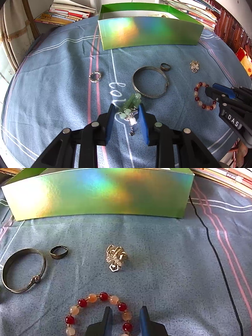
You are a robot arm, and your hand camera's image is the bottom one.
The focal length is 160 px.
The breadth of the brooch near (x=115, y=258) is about 0.021 m.
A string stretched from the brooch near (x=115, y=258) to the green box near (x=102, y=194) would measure 0.096 m.
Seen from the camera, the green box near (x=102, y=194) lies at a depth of 0.181 m.
